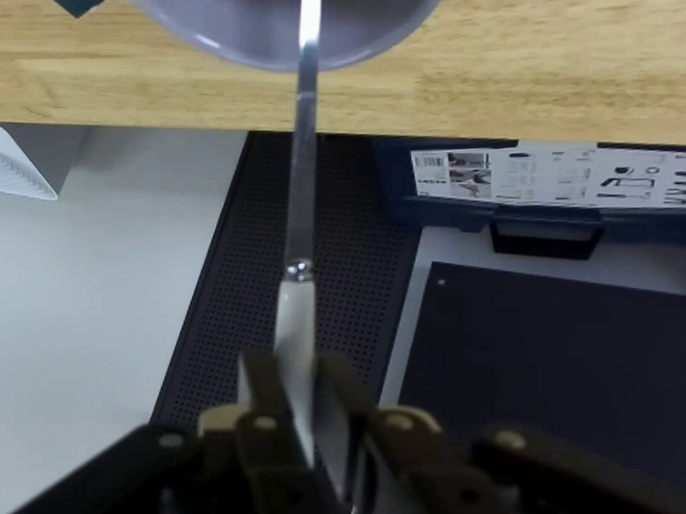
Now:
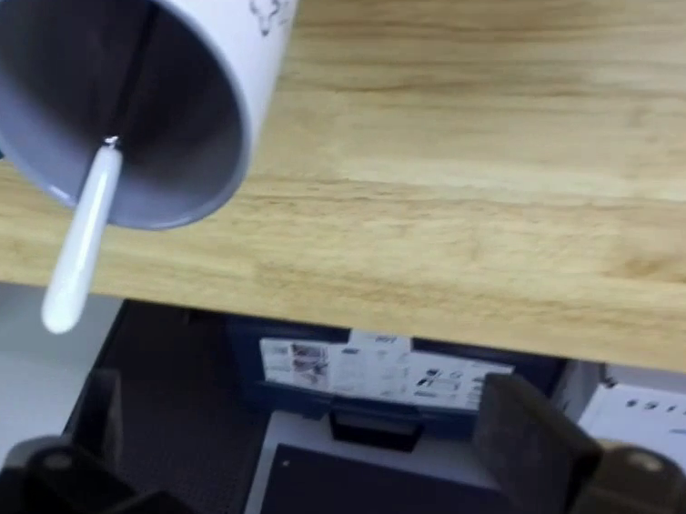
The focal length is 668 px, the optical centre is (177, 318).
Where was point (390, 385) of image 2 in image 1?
[567, 188]
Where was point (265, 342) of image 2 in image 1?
[416, 155]
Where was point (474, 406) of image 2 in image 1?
[674, 203]
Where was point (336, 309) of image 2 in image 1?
[520, 120]
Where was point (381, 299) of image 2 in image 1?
[582, 103]
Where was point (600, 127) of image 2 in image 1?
out of view
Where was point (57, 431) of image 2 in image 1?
[197, 265]
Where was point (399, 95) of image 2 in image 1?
out of view
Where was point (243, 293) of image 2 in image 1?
[403, 113]
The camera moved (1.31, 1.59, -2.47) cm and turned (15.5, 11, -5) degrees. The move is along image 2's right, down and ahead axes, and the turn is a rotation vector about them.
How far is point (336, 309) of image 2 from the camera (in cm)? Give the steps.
Same point in image 1: (520, 120)
Lens distortion: small
With the camera's turn undone = (520, 120) rotated by (-15.5, -11, 5) degrees = (368, 336)
Shift in x = 368 - 336 = 32 px
Pixels from centre = 368 - 177 = 191 px
Depth = (focal length × move right - pixels from centre × move ahead) / shift = (668 × 1.31 - 191 × (-2.47)) / 32 = (875.08 - (-471.77)) / 32 = 1346.85 / 32 = 42.1 cm
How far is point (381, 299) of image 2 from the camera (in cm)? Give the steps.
Same point in image 1: (582, 103)
Lens distortion: small
With the camera's turn undone = (582, 103) rotated by (-15.5, -11, 5) degrees = (418, 327)
Shift in x = 418 - 381 = 37 px
Pixels from centre = 418 - 177 = 241 px
Depth = (focal length × move right - pixels from centre × move ahead) / shift = (668 × 1.31 - 241 × (-2.47)) / 37 = (875.08 - (-595.27)) / 37 = 1470.35 / 37 = 39.7 cm
